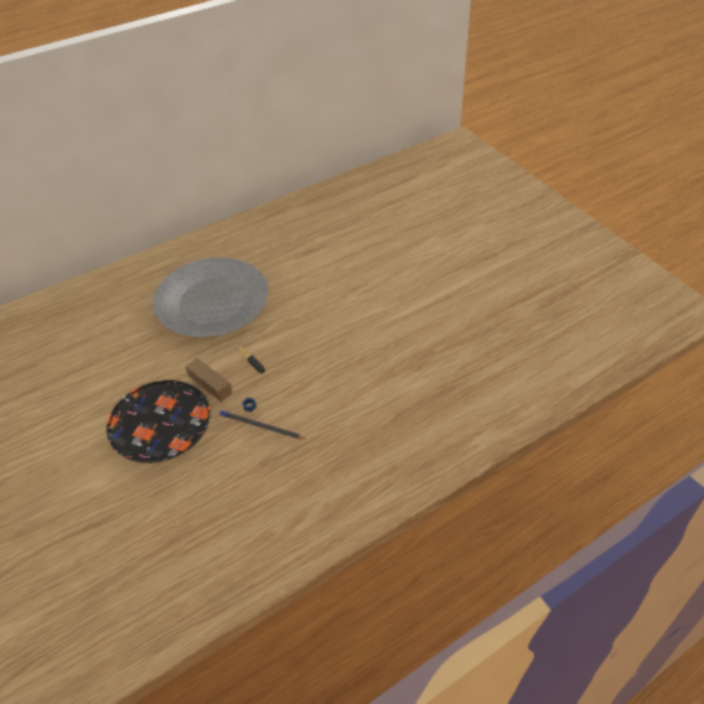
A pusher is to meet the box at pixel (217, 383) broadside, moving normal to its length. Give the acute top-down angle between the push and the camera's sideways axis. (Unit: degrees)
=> 45
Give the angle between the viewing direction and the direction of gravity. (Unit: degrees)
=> 42
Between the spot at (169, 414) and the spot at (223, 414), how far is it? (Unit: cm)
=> 8.4
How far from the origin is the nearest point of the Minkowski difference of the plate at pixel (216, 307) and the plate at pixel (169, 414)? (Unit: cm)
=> 9.0
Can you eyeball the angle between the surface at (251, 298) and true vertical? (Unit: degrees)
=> 72
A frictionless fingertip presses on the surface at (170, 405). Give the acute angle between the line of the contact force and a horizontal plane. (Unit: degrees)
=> 90
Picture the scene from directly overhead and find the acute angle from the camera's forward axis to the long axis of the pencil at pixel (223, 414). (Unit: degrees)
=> 66
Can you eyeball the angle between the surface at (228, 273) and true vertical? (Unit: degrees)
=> 72
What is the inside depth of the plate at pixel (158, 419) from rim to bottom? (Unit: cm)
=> 1.1
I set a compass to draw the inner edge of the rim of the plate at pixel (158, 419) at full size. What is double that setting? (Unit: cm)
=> 14.6
